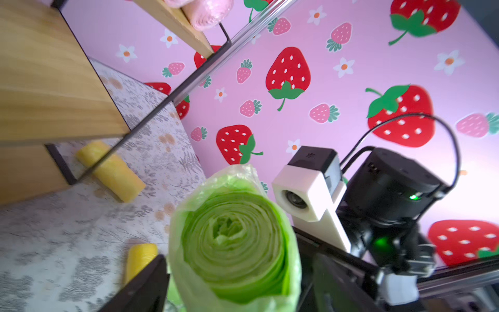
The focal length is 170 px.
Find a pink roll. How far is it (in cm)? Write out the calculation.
Location: (205, 12)
Endpoints: (185, 15), (226, 15)
Apparent span = 226 - 185 = 41 px
Physical span ≈ 4.2 cm
Depth = focal length * physical span / apparent span = 170 * 4.2 / 41 = 17.4 cm
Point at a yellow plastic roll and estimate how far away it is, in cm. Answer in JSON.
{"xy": [113, 172], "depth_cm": 35.9}
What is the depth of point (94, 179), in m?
0.362
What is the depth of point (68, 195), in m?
0.313
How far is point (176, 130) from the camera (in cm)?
70.4
